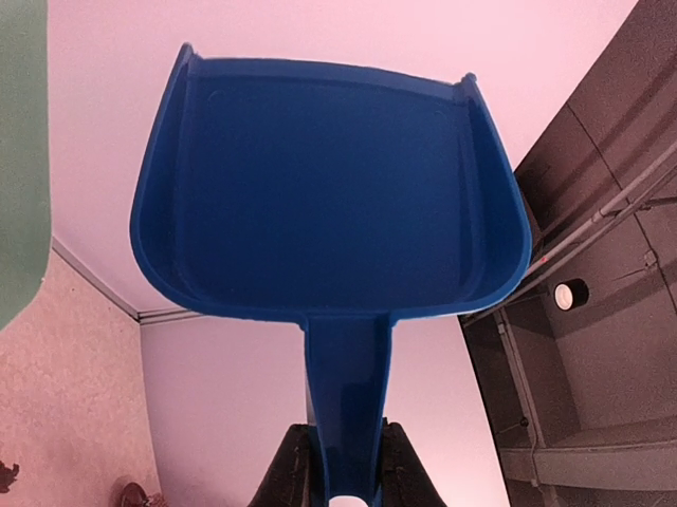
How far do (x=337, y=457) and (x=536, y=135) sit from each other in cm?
74.2

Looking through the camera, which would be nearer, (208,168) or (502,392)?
(208,168)

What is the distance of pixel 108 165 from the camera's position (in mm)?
445

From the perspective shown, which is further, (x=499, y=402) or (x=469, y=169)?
(x=499, y=402)

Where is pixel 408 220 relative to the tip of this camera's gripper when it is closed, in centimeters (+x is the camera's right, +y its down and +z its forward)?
(2.2, -6.2, 2.7)

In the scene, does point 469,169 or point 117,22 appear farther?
point 117,22

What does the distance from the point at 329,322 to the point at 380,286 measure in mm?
36

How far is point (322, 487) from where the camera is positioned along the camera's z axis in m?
0.07

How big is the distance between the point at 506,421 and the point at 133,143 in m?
3.54

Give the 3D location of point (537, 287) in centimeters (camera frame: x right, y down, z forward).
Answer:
(177.3, 30.1, 301.7)

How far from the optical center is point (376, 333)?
83 mm

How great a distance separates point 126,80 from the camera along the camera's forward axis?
340mm

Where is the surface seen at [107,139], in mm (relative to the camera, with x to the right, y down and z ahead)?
(-301, -148, 406)

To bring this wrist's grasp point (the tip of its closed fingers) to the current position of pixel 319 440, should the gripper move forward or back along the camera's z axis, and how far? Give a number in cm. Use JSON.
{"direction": "back", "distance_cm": 1.8}

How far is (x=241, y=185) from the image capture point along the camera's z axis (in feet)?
0.38

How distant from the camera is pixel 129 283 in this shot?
0.78 m

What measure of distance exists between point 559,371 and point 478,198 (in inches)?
139.05

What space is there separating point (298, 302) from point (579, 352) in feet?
11.10

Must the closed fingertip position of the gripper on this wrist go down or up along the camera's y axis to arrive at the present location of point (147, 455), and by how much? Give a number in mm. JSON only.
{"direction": "down", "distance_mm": 434}

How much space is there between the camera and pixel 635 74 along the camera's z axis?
1684 millimetres

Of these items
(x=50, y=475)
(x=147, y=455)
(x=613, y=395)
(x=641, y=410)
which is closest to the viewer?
(x=50, y=475)

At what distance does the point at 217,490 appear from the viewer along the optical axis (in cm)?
81.3

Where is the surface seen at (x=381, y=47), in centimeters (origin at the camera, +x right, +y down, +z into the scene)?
(5.0, -24.8, 39.9)

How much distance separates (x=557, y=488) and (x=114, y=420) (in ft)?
11.61

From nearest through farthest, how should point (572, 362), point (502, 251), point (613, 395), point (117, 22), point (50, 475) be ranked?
point (502, 251) → point (117, 22) → point (50, 475) → point (613, 395) → point (572, 362)

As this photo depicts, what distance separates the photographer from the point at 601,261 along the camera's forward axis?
7.712 feet

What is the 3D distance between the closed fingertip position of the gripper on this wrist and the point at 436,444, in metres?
1.01
